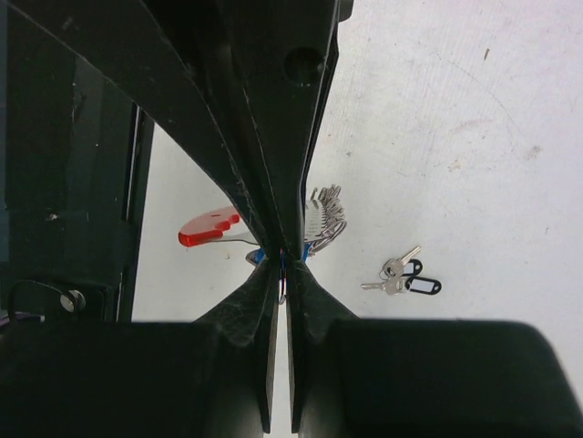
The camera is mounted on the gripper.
Q1. Camera distance of the spot at [129, 111]?
A1. About 40cm.

Q2. Tell me how far into the scene the spot at [188, 65] sits, measured from the camera.
A2. About 7cm.

Q3. Going by depth from the camera, is the spot at [493, 223] the nearer one relative to the spot at [385, 16]?
A3. No.

